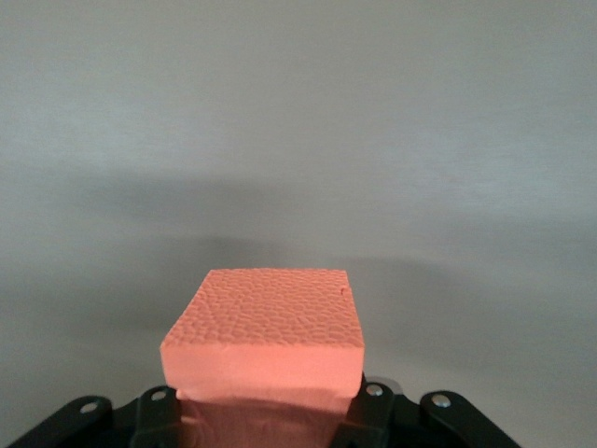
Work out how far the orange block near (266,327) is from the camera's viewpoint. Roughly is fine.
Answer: About 5 inches.
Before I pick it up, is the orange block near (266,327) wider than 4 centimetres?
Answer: yes
